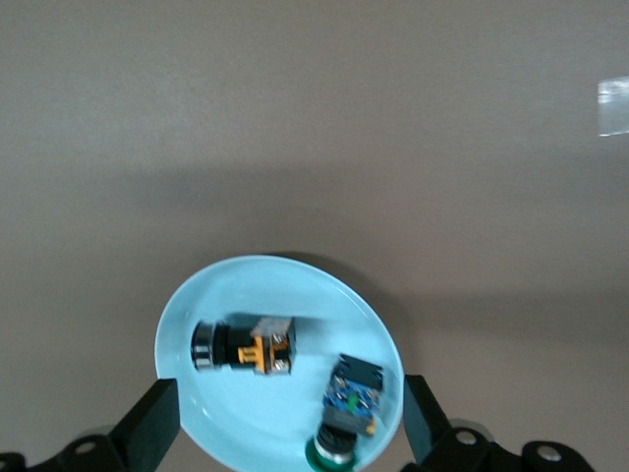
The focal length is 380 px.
* **the pale blue round plate @ (210,427) alignment move from the gripper axis:** 7.6 centimetres to the left, then 10.1 centimetres down
* **the tiny black barrel-shaped orange switch @ (245,345) L/R of the fingertips:** left
* **the tiny black barrel-shaped orange switch @ (245,345) offset from fingertips along pointing direction:** 8.2 centimetres
* **gripper advance to level with the pale blue round plate @ (210,427):** 13.4 centimetres
